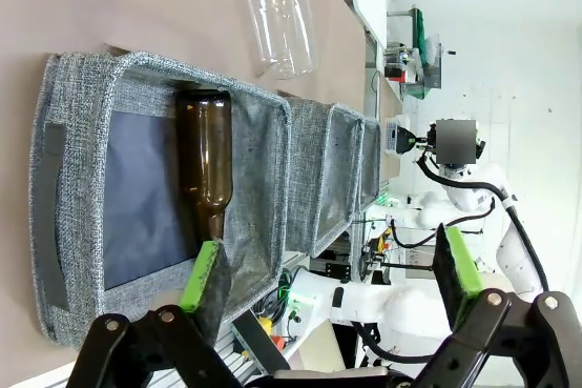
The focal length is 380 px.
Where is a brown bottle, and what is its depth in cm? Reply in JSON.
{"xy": [203, 109], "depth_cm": 36.2}
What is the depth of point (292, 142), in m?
0.507
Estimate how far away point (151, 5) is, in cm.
34.0
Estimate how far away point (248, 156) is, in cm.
46.6
